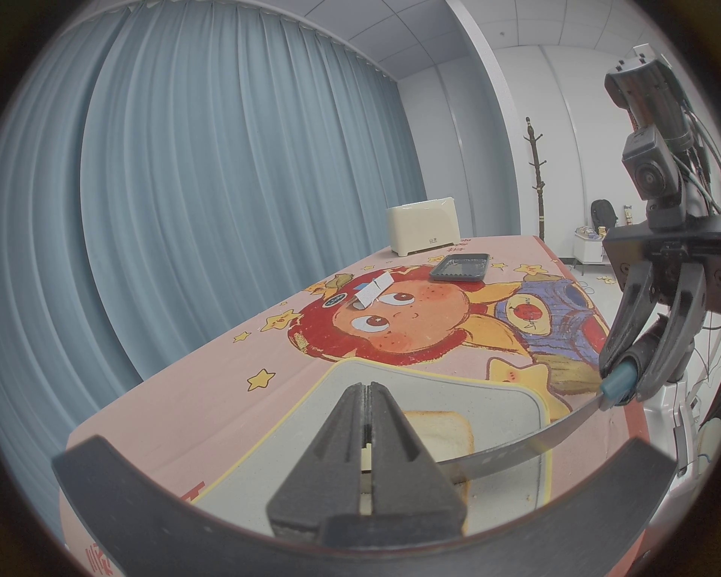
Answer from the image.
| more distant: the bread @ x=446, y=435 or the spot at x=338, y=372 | The spot at x=338, y=372. |
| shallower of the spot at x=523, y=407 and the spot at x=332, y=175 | The spot at x=523, y=407. |
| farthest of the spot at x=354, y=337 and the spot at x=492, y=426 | The spot at x=354, y=337. |
